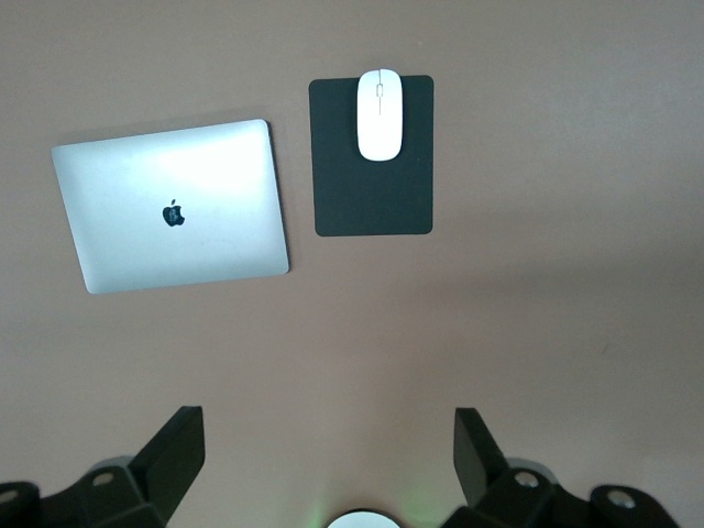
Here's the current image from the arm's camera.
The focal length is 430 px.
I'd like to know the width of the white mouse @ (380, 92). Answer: I'd put it at 5.7 cm.
